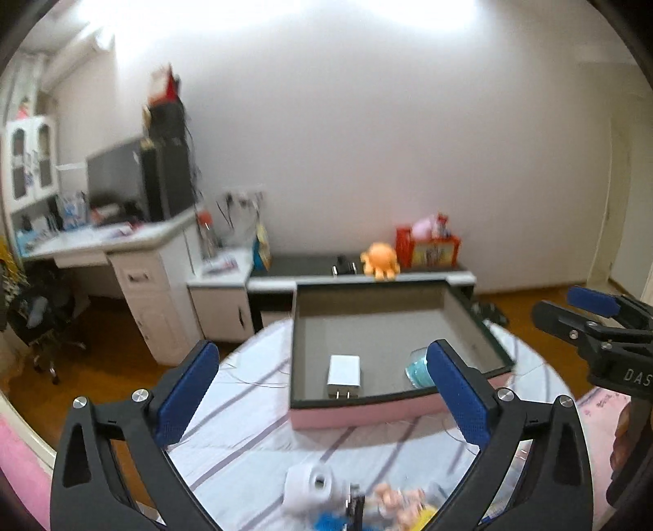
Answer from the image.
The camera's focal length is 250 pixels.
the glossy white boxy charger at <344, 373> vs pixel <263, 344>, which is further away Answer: pixel <263, 344>
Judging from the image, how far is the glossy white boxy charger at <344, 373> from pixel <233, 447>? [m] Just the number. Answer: 0.159
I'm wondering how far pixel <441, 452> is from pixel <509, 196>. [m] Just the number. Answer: 1.762
